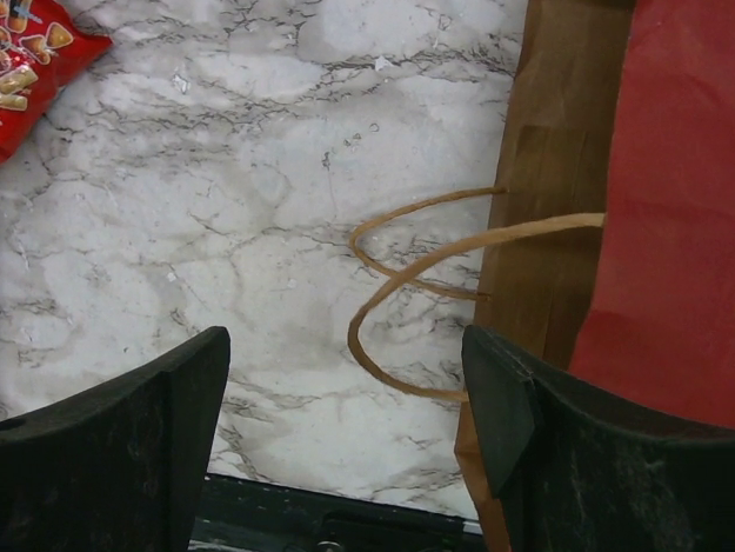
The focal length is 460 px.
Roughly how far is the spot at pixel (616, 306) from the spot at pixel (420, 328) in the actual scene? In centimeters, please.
approx. 16.5 cm
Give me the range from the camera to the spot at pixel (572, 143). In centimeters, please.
approx. 28.6 cm
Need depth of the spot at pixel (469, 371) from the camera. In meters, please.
approx. 0.140 m
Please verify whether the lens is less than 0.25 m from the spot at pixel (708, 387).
yep
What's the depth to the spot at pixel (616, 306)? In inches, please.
approx. 6.5 in
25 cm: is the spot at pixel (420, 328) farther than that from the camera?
yep
